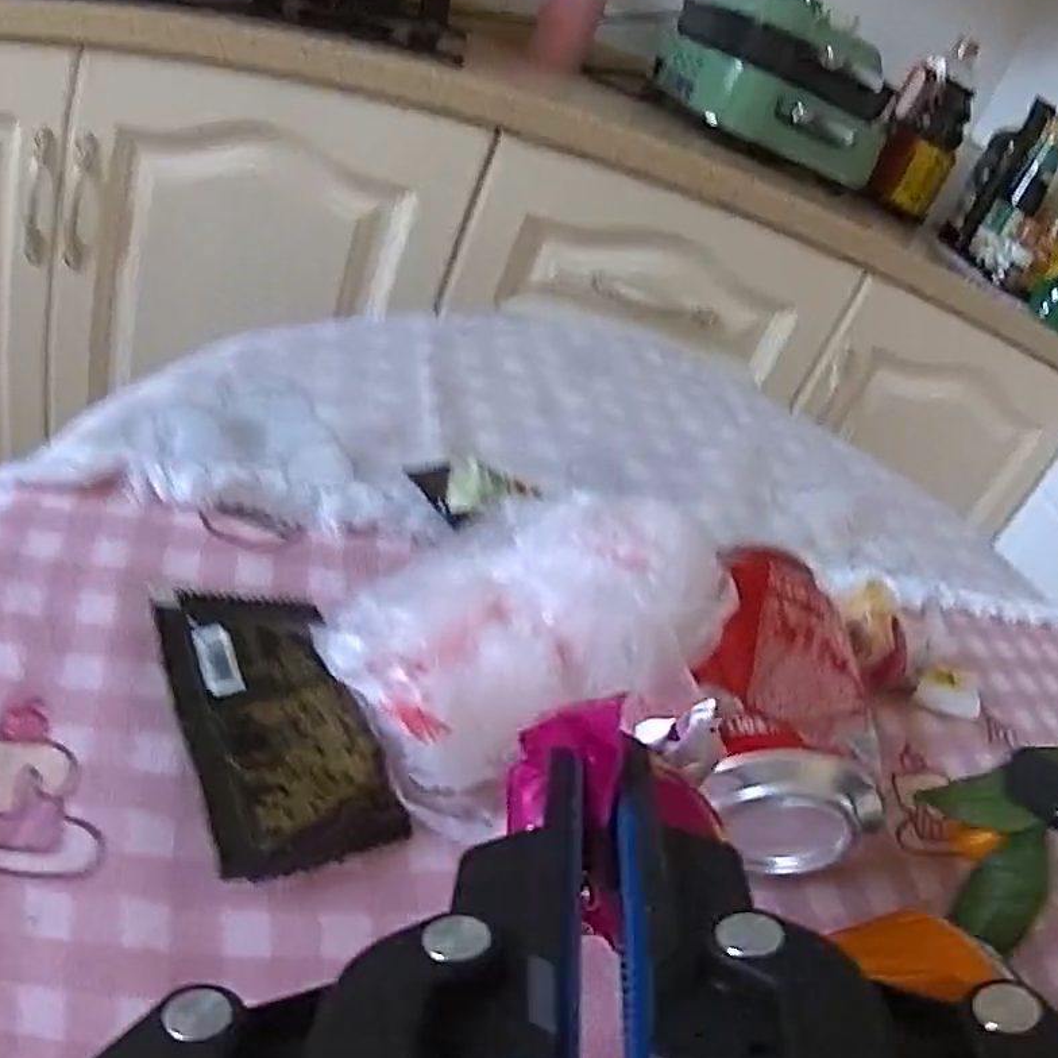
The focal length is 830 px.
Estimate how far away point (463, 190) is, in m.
0.708
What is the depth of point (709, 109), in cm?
82.9
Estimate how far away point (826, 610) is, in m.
0.271
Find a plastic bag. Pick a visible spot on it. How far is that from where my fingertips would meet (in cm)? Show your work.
Where the fingertips would meet: at (587, 781), depth: about 13.1 cm
Plastic bag: at (548, 607), depth: about 20.8 cm
Ahead = object depth - fingertip depth = 20.8 - 13.1 = 7.7 cm
Right of the fingertips: about -1.0 cm
Down from the fingertips: about -2.4 cm
Total distance = sqrt(ahead^2 + right^2 + down^2) = sqrt(7.7^2 + (-1.0)^2 + (-2.4)^2) = 8.1 cm
